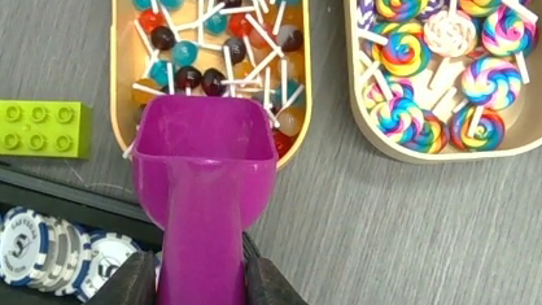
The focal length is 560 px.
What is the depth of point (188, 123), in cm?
26.3
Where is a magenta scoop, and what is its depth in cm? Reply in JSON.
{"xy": [224, 134], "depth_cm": 25.9}
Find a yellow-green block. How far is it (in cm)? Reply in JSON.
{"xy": [26, 127], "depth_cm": 32.1}
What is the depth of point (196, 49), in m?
0.313
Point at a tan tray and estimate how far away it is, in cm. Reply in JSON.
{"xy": [541, 110], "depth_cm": 27.6}
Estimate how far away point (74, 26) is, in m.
0.341
